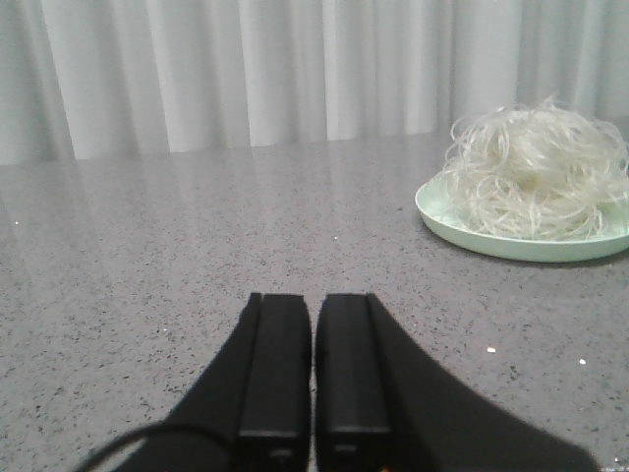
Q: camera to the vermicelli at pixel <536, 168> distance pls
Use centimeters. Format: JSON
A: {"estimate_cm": 35.7}
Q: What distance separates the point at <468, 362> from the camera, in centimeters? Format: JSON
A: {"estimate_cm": 25.2}
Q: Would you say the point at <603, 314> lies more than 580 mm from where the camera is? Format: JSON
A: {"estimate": false}
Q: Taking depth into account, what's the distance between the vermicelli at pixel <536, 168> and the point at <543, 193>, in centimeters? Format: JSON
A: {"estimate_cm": 2.0}
